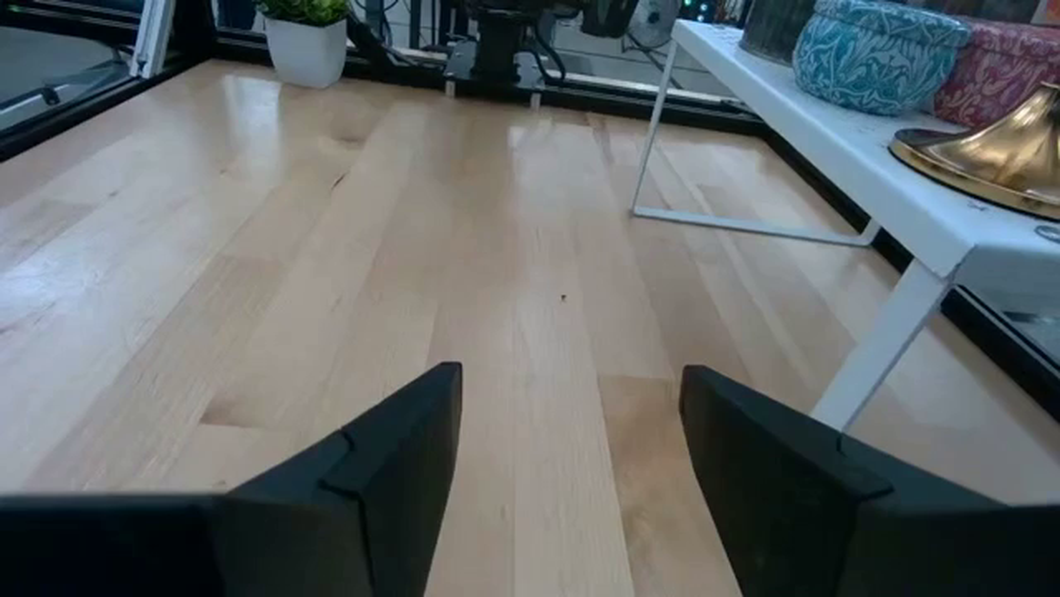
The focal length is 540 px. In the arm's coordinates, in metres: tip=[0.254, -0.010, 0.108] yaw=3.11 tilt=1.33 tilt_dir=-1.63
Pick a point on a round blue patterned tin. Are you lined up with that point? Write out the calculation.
Round blue patterned tin: at (873, 58)
Spot straight below the gripper: below the picture
Offset right in the picture ≈ 0.123 m
Offset up in the picture ≈ 0.154 m
Picture right, in the arm's axes = (cos(yaw), sin(yaw)) = (cos(3.11), sin(3.11)) = (-1.000, 0.032)
Picture up, in the arm's axes = (-sin(yaw), cos(yaw)) = (-0.032, -1.000)
Move = offset right · picture right + offset up · picture up = 0.123 · (-1.000, 0.032) + 0.154 · (-0.032, -1.000) = (-0.128, -0.150) m
New position = tip + move = (0.254, -0.010) + (-0.128, -0.150) = (0.126, -0.160) m
Length of the move = √((-0.128)² + (-0.150)²) = 0.197 m
Lined up (within 0.02 m)? 0.197 ≥ 0.02, so no
